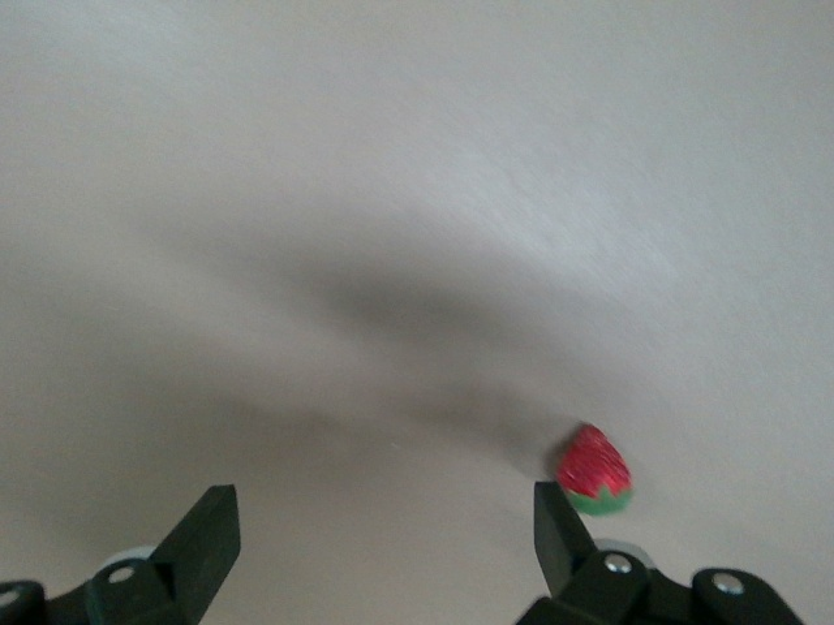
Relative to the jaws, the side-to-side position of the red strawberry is 86 mm right.
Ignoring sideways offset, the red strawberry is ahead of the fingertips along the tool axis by 49 mm.
